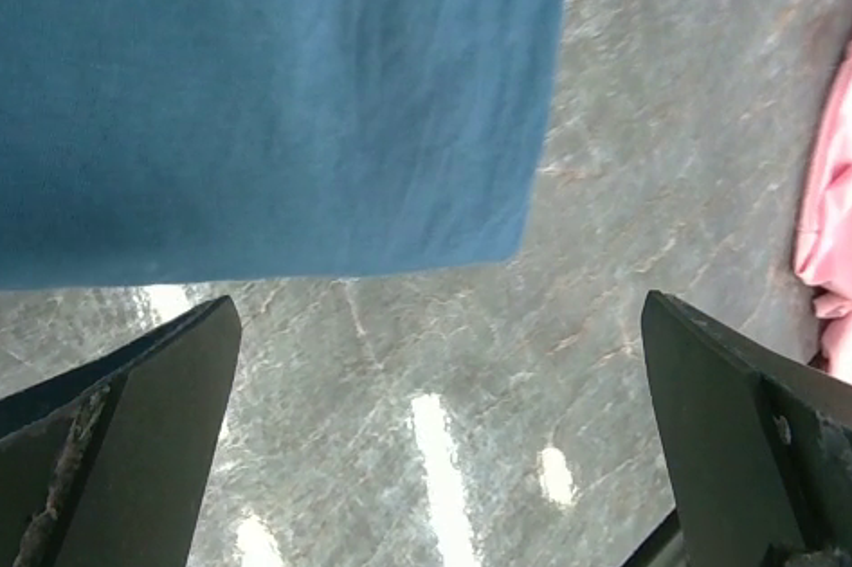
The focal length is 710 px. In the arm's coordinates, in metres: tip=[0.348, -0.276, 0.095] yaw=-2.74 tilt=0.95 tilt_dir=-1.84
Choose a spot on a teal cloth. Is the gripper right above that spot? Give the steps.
Teal cloth: at (193, 35)
Spot straight below the gripper: (307, 268)
Error right in the image ≈ -0.029 m
Error up in the image ≈ 0.059 m
Image right, in the arm's axes = (cos(yaw), sin(yaw)) = (cos(-2.74), sin(-2.74)) = (-0.920, -0.391)
Image up, in the arm's axes = (-sin(yaw), cos(yaw)) = (0.391, -0.920)
Move = error right × image right + error up × image up = -0.029 × (-0.920, -0.391) + 0.059 × (0.391, -0.920) = (0.050, -0.043) m
Goal = tip + move = (0.348, -0.276) + (0.050, -0.043) = (0.398, -0.319) m
Distance to move = √(0.050² + (-0.043)²) = 0.066 m
Lined up (within 0.02 m)? 0.066 ≥ 0.02, so no
